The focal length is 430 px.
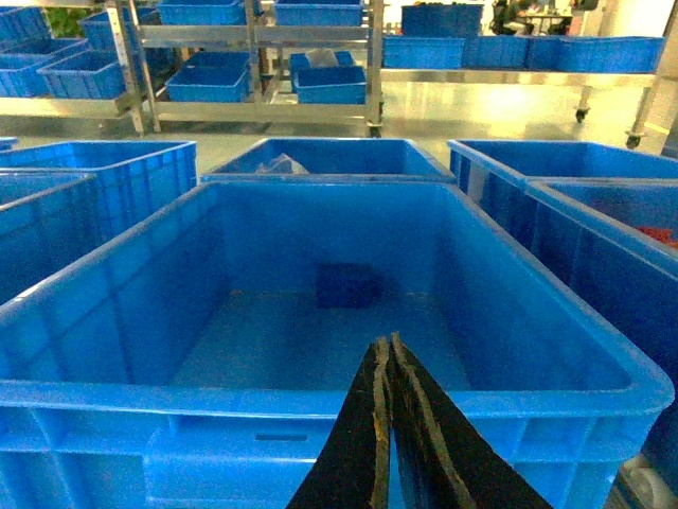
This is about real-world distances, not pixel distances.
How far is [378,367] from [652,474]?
34.8cm

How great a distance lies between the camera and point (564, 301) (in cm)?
24.6

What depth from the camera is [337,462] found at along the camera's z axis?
0.219 feet

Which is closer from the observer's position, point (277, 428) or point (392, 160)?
point (277, 428)

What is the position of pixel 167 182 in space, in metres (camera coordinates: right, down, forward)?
(-0.359, -0.161, 0.856)

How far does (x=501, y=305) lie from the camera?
0.338 meters

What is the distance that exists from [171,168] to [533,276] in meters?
0.782

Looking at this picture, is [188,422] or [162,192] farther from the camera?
[162,192]

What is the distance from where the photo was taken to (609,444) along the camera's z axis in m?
0.174

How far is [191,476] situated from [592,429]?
0.160 meters

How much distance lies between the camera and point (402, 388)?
9.1cm

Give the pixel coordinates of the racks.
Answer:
(255, 64)

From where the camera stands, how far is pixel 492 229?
1.219ft

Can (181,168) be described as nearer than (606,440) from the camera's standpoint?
No

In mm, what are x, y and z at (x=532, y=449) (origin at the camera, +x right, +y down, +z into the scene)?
(76, 76, 175)

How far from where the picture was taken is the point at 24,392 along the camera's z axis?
163 millimetres

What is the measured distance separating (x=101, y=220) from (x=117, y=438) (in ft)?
1.868

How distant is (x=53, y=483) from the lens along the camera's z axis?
0.185 m
